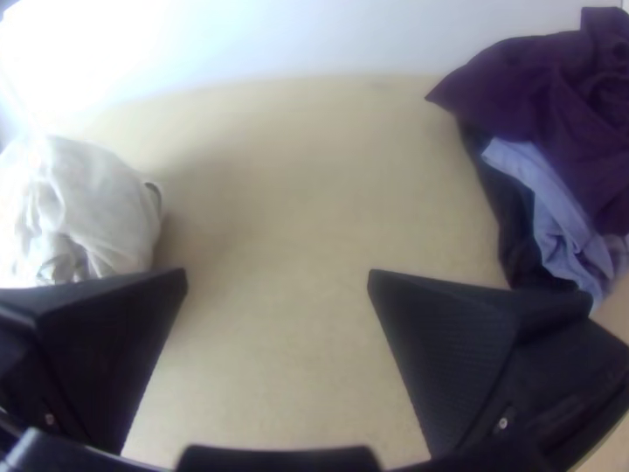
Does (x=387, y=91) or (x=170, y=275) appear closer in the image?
(x=170, y=275)

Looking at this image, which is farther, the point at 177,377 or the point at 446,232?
the point at 446,232

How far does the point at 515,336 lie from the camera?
4.6cm

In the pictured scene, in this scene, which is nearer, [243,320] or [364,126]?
[243,320]

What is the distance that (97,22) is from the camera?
422mm

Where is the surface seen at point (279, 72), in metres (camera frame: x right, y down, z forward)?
(-0.063, -0.324, 0.529)

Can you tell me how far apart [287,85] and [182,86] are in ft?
1.06

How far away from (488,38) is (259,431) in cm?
64.5

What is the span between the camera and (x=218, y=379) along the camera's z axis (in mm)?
200

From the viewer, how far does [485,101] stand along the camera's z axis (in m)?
0.23

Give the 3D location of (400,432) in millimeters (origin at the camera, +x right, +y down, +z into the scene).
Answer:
(62, 134, 166)

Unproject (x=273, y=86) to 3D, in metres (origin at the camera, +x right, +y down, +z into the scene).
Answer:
(-0.062, -0.233, 0.427)

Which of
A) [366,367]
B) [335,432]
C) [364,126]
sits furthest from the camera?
[364,126]

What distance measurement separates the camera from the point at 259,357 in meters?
0.21

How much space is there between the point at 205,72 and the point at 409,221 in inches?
21.34

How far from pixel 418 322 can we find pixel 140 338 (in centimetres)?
7.9

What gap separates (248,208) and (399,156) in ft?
0.55

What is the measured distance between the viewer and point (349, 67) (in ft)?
1.65

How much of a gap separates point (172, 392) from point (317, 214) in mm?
200

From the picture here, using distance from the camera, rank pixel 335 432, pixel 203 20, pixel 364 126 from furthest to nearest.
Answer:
1. pixel 203 20
2. pixel 364 126
3. pixel 335 432

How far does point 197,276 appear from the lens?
25.3 centimetres

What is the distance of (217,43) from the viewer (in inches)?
19.02

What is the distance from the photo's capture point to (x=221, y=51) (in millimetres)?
499
